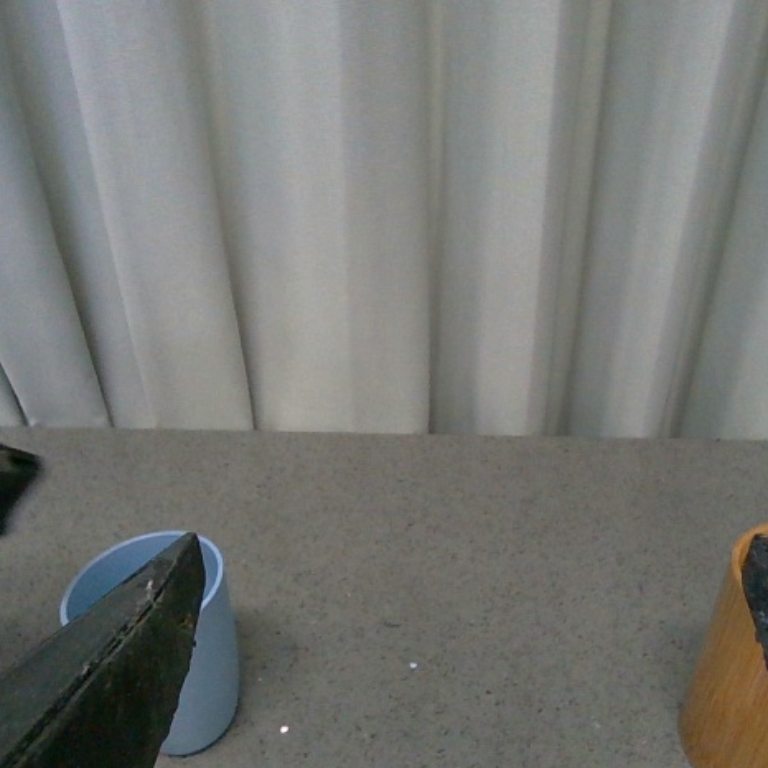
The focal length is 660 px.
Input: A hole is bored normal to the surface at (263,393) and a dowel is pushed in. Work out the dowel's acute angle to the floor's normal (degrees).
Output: 86
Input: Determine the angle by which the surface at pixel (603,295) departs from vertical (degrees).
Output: 1
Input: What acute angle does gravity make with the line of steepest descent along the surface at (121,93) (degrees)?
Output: 1
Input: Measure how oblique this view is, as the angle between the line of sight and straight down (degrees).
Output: 60
